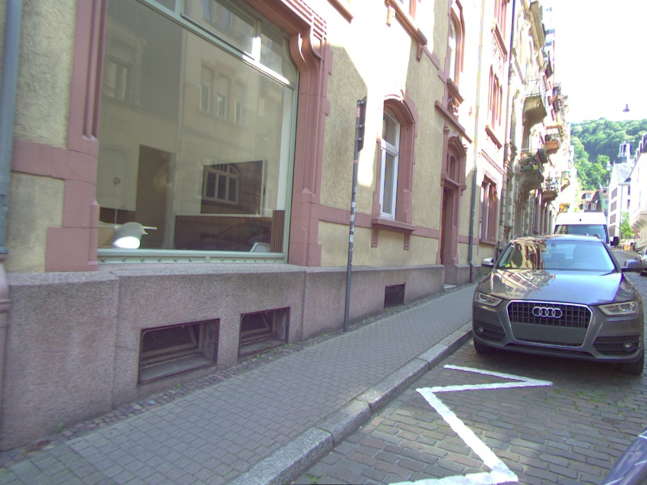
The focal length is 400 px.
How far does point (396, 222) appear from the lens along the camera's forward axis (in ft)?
23.7

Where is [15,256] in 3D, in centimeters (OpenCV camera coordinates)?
(-198, 9, 261)

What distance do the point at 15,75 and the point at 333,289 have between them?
13.1 ft

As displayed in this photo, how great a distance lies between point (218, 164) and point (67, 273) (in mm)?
5564

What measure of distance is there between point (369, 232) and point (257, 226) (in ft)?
6.41

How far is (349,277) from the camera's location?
575 cm

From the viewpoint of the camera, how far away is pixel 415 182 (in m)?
8.23

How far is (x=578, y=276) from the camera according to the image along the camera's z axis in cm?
457

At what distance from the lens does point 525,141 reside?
20.6 metres

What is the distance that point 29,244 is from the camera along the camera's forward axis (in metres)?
2.69

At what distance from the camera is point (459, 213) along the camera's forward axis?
36.3 ft

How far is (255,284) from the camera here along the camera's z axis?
14.2ft

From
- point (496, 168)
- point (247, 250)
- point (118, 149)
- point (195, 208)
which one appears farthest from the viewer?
point (496, 168)

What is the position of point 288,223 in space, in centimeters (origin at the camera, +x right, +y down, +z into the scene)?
(-46, -25, 538)

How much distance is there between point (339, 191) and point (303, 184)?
73cm

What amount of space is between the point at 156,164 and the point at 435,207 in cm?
708

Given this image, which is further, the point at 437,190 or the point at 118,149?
the point at 437,190

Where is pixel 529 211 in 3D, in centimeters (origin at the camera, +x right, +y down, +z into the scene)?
(1206, -174, 2334)

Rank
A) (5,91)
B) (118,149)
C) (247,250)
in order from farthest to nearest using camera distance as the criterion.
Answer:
(118,149) > (247,250) > (5,91)

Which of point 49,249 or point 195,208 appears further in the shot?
point 195,208

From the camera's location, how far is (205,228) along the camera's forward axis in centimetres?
823

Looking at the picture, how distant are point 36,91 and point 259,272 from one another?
2.44 metres

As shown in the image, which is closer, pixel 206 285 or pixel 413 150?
pixel 206 285
